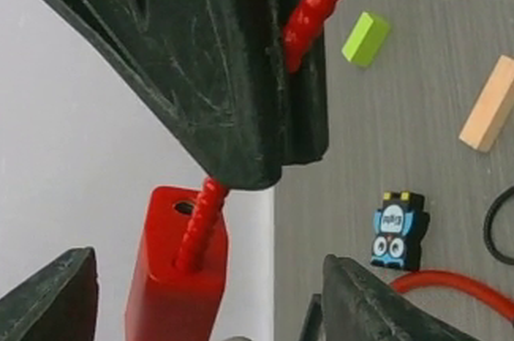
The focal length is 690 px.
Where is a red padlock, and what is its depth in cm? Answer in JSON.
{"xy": [176, 296], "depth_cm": 14.1}
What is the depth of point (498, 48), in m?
0.566
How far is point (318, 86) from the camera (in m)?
0.121
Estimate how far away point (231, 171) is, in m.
0.120
